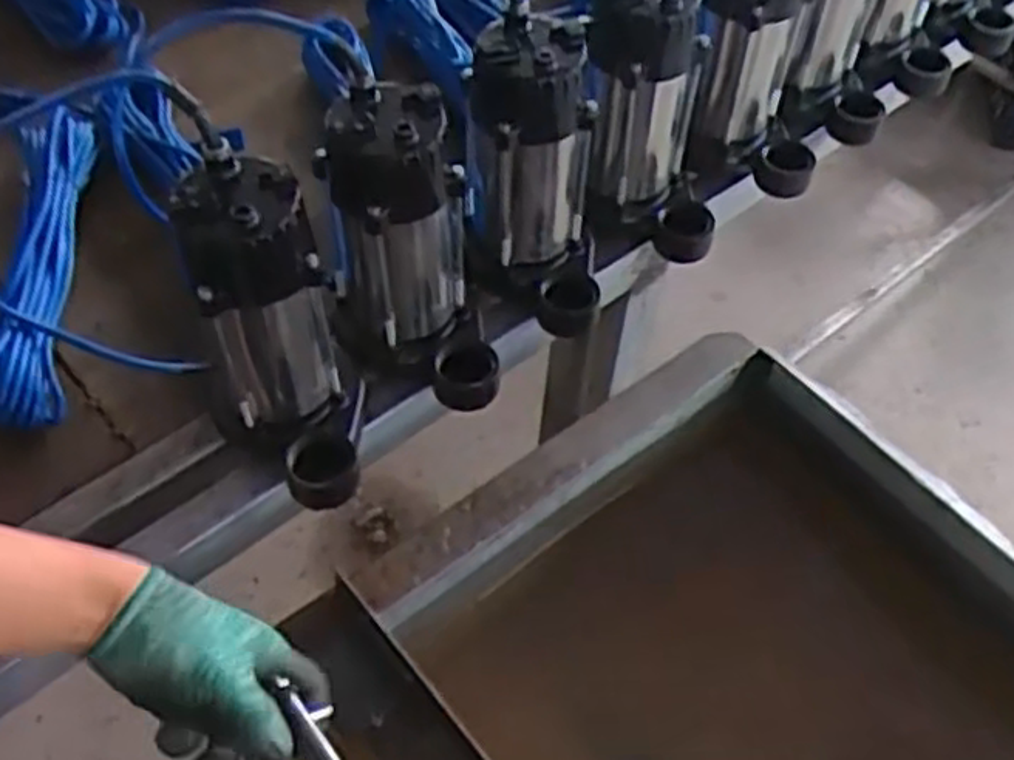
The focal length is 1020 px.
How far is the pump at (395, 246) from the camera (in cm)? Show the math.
Opposite edges: (382, 80), (446, 407)
True size ≈ 26.3 cm
Size in the image = √((446 − 382)² + (407 − 80)²) = 333 px
Depth = focal length × true size ÷ size in the image = 1020 × 26.3 ÷ 333 = 80.6 cm
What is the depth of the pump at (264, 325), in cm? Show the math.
Opposite edges: (222, 140), (313, 509)
True size ≈ 27.4 cm
Size in the image = √((313 − 222)² + (509 − 140)²) = 380 px
Depth = focal length × true size ÷ size in the image = 1020 × 27.4 ÷ 380 = 73.5 cm
